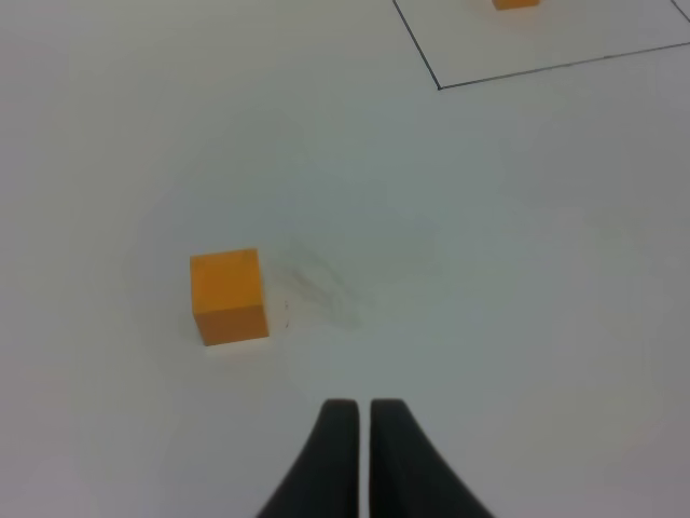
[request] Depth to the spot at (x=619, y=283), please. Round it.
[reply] It's roughly 43 centimeters from the lens.
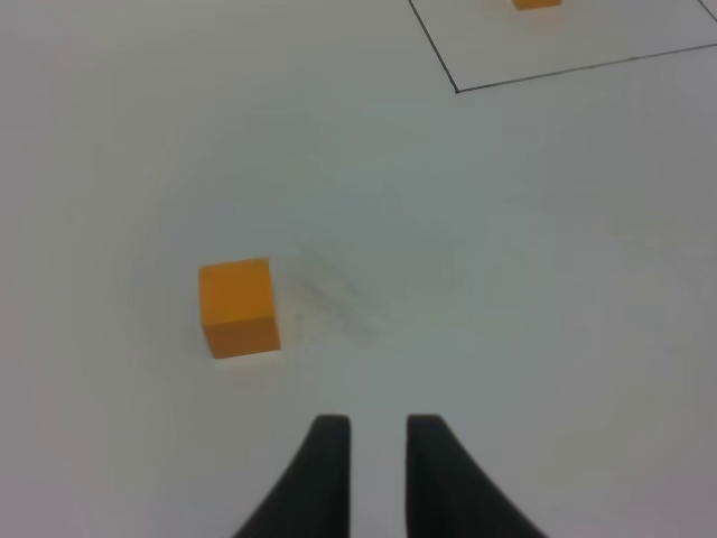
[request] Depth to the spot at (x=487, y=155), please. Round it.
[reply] It's roughly 49 centimeters from the lens.
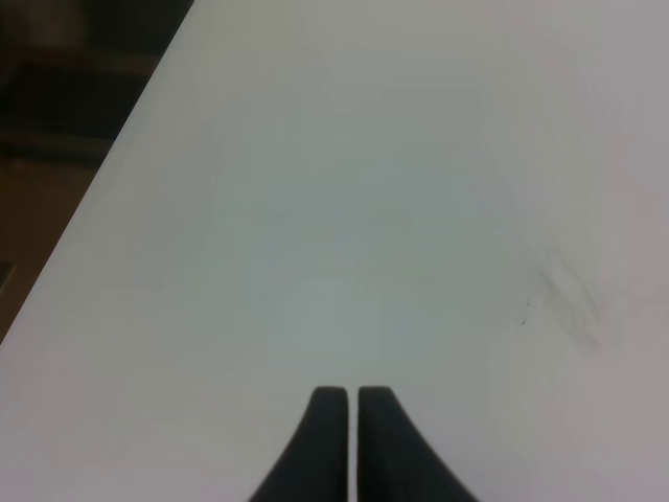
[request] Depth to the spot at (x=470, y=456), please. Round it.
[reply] It's roughly 35 centimeters from the lens.
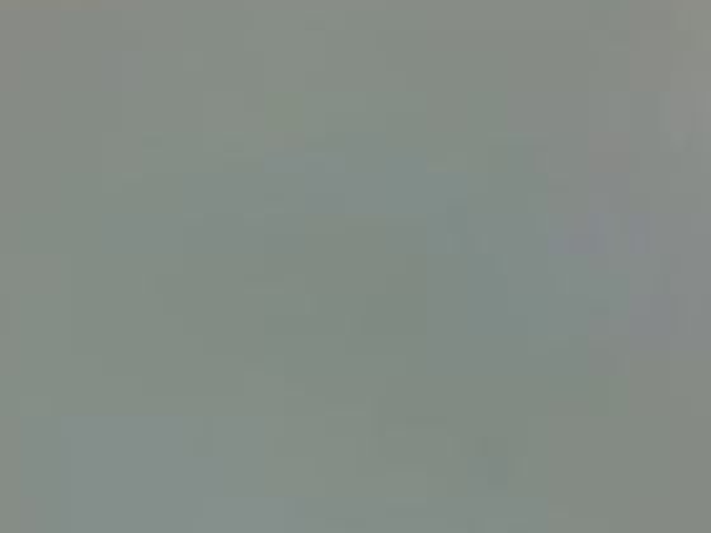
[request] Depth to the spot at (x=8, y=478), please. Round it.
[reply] It's roughly 40 centimeters from the lens.
